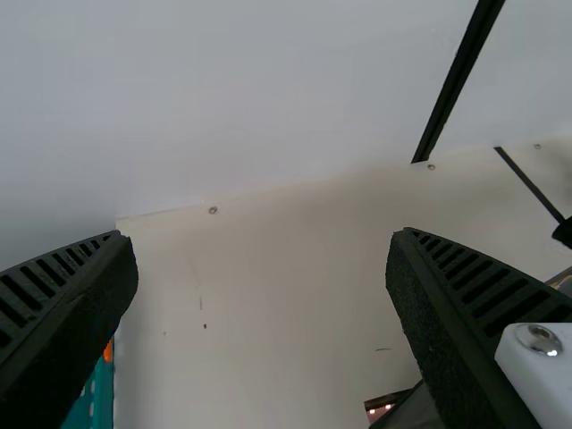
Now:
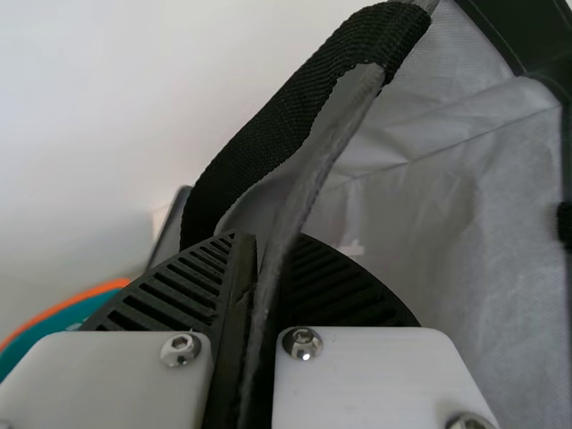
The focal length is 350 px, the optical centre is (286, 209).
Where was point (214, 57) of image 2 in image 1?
[238, 111]
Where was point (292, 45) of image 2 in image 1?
[297, 120]
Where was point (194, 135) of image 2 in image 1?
[190, 163]
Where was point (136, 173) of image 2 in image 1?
[120, 182]
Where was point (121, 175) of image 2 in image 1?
[106, 180]
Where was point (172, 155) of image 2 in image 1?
[163, 175]
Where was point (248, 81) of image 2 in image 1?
[254, 135]
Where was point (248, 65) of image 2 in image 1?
[259, 124]
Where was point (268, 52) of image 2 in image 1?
[278, 119]
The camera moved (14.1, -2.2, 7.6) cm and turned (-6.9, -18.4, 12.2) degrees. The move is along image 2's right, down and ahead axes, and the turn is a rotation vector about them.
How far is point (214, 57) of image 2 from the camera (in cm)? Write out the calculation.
Match in image 1: (238, 111)
Lens distortion: small
With the camera's turn undone = (238, 111) rotated by (6.9, 18.4, -12.2) degrees = (326, 65)
Shift in x = 326 − 214 = 112 px
Pixels from centre = 326 − 286 = 40 px
Depth = (focal length × move right − pixels from centre × move ahead) ÷ shift = (350 × 14.1 − 40 × 7.6) ÷ 112 = (4935 − 304) ÷ 112 = 4631 ÷ 112 = 41.3 cm
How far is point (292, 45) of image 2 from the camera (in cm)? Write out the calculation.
Match in image 1: (297, 120)
Lens distortion: small
With the camera's turn undone = (297, 120) rotated by (6.9, 18.4, -12.2) degrees = (390, 54)
Shift in x = 390 − 292 = 98 px
Pixels from centre = 390 − 286 = 104 px
Depth = (focal length × move right − pixels from centre × move ahead) ÷ shift = (350 × 14.1 − 104 × 7.6) ÷ 98 = (4935 − 790.4) ÷ 98 = 4144.6 ÷ 98 = 42.3 cm
